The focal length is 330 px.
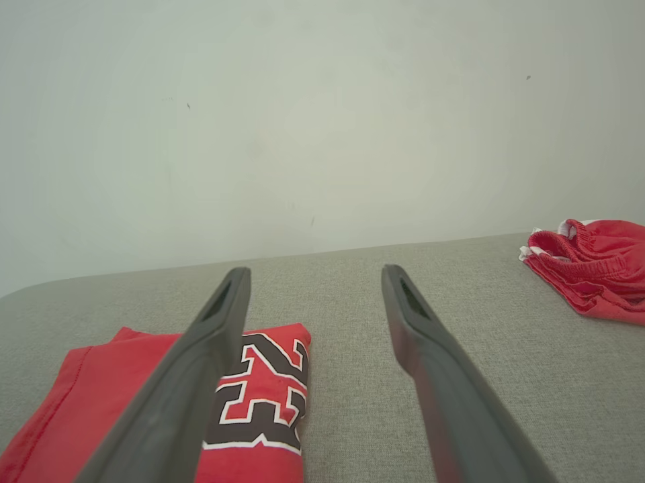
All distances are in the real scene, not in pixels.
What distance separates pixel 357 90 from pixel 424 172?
180 millimetres

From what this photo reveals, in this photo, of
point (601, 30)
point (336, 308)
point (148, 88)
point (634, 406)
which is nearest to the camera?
point (634, 406)

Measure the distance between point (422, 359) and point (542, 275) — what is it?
33.5 centimetres

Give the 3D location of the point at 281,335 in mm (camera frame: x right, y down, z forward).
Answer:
(-34, 76, 263)

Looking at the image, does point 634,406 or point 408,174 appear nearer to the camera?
point 634,406

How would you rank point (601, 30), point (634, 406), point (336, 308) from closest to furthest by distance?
point (634, 406), point (336, 308), point (601, 30)

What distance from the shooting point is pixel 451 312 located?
0.994ft

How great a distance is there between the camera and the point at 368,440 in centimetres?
20.2

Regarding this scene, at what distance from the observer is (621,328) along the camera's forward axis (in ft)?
0.83

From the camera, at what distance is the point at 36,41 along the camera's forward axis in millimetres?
614

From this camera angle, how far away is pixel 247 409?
198 mm

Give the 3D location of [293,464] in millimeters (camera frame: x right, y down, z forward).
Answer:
(-17, 129, 179)

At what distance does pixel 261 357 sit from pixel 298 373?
3.0 cm

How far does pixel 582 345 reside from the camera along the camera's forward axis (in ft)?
0.80

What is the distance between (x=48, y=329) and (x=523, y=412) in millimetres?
507

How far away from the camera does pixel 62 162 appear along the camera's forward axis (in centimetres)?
69.2

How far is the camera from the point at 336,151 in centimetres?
60.7

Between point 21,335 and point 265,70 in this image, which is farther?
point 265,70

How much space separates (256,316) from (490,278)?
10.01 inches

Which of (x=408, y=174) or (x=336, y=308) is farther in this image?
(x=408, y=174)

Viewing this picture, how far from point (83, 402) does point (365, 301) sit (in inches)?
10.15

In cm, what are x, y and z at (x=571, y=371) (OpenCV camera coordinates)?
(18.1, 9.4, 22.5)

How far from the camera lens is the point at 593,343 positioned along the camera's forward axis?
0.802 ft
